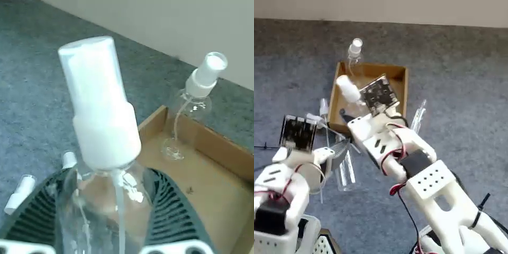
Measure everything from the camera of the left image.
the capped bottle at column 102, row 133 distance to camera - 3.3 in
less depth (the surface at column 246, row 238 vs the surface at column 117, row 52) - The surface at column 246, row 238
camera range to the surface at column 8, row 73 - 15.4 in
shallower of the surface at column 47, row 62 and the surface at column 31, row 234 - The surface at column 31, row 234
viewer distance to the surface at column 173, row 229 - 3.3 in
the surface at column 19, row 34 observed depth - 18.5 in
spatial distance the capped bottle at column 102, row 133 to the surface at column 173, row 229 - 1.6 in
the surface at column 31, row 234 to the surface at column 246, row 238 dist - 8.6 in
